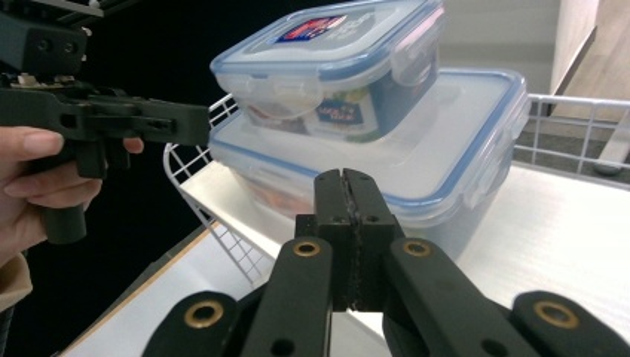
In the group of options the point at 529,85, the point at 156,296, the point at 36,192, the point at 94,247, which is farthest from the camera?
the point at 529,85

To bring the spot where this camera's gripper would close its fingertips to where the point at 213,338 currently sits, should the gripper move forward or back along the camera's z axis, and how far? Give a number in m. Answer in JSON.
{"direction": "back", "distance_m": 0.065}

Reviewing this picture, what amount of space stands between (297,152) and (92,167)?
0.443ft

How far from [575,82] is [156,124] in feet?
6.491

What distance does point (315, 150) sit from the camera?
184mm

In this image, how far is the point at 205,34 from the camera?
1.113 metres

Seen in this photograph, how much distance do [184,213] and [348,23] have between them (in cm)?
125.8

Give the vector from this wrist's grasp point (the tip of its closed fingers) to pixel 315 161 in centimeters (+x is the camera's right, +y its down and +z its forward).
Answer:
(-0.8, -1.6, 6.5)

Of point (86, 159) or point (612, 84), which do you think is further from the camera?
point (612, 84)

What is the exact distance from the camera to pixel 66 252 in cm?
105.6

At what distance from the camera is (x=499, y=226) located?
189 millimetres

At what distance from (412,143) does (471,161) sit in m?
0.030

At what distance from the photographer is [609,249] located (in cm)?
16.1

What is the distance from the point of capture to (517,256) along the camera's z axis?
0.566ft

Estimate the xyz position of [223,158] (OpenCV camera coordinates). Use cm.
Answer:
(-6.5, -1.4, 23.1)

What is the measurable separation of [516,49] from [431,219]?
5.058ft

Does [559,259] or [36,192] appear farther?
[36,192]

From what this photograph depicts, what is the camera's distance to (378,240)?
7.5 cm

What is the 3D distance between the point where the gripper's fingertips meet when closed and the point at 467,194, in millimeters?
65

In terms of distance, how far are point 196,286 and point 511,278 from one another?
458mm

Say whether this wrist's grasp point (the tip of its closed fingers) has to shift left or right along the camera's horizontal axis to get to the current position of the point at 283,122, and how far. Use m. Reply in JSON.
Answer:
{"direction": "left", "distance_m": 0.028}

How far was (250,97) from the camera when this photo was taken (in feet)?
0.629

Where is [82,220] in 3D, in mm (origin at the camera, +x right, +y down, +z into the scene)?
(-179, 33, 248)

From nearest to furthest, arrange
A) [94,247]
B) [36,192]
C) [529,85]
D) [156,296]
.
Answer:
[36,192] < [156,296] < [94,247] < [529,85]

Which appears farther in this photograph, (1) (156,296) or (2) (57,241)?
(1) (156,296)

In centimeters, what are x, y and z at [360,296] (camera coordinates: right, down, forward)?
(1.1, 2.9, 7.8)

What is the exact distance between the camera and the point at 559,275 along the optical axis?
15.8 cm
